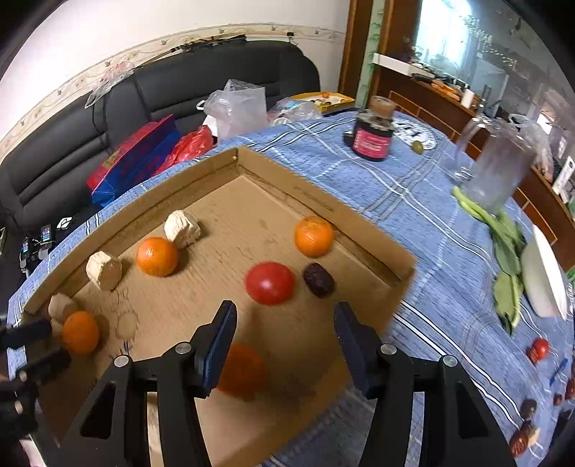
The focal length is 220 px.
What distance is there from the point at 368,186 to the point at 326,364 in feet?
0.642

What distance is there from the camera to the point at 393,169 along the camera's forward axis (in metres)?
0.267

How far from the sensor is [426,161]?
0.963 feet

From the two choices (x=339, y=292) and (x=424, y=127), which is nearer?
(x=339, y=292)

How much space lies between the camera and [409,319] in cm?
15.1

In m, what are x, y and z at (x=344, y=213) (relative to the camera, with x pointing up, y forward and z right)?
(0.026, 0.164, 0.046)

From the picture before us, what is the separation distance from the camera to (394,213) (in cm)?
21.5

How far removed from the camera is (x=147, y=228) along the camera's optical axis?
183mm

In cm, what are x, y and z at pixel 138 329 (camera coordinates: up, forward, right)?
(-6.2, 13.2, -11.0)

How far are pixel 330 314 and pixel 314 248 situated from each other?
5.0cm

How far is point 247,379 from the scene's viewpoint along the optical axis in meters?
0.103

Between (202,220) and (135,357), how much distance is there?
13.5cm

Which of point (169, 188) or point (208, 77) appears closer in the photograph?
point (169, 188)

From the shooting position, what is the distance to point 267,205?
0.210 meters

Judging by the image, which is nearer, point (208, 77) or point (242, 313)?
point (242, 313)

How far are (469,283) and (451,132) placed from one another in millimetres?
780

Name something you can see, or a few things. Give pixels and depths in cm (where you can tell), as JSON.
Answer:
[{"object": "dark date", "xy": [318, 279], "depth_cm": 15.1}, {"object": "glass pitcher", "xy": [499, 169]}, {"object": "white plate", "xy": [542, 273]}, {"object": "shallow cardboard box", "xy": [323, 205], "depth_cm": 17.5}, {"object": "red tomato", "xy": [269, 283], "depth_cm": 13.7}, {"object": "dark jar", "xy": [372, 135], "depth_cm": 24.5}]

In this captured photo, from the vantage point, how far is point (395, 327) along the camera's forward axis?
0.148 metres
